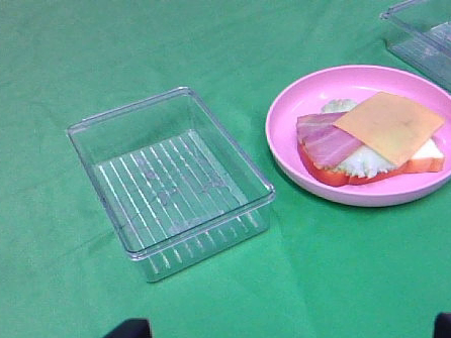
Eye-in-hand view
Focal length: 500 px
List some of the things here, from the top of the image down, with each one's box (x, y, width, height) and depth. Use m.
1. clear plastic tray: [68, 88, 207, 193]; 0.502 m
2. orange cheese slice: [333, 92, 112, 74]; 0.511 m
3. white lettuce piece: [322, 99, 35, 14]; 0.546 m
4. ham slice: [296, 112, 67, 58]; 0.500 m
5. bread slice: [403, 138, 42, 36]; 0.494 m
6. tomato slice: [297, 142, 110, 45]; 0.485 m
7. white lettuce piece: [336, 145, 60, 33]; 0.488 m

